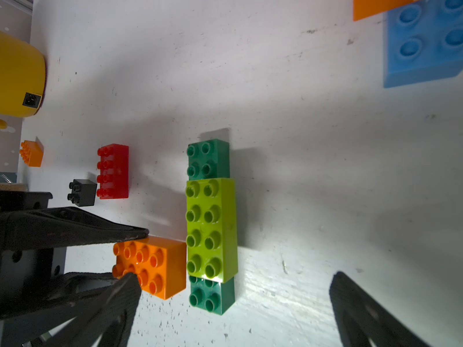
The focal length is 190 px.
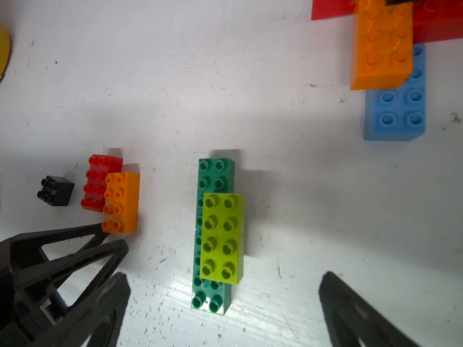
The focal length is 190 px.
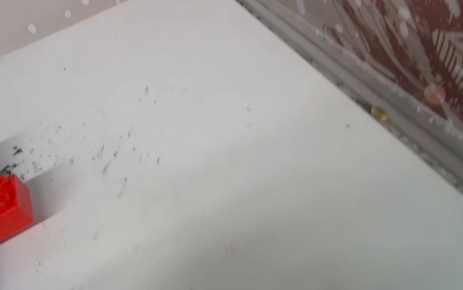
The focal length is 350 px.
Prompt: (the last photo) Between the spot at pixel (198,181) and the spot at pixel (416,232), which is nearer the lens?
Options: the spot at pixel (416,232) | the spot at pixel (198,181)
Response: the spot at pixel (416,232)

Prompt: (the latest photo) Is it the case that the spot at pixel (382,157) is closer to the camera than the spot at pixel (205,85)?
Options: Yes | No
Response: Yes

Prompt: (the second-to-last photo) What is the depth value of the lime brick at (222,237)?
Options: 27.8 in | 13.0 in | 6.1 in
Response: 6.1 in

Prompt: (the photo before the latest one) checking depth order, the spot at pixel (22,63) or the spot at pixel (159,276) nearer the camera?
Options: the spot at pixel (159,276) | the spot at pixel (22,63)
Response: the spot at pixel (159,276)

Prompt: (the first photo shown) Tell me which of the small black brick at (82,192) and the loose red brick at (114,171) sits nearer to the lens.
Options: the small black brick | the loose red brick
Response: the loose red brick

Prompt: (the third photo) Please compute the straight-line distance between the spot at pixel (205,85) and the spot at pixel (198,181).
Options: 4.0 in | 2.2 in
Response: 4.0 in

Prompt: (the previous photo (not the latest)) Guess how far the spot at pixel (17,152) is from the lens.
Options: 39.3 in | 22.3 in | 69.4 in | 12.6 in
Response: 12.6 in

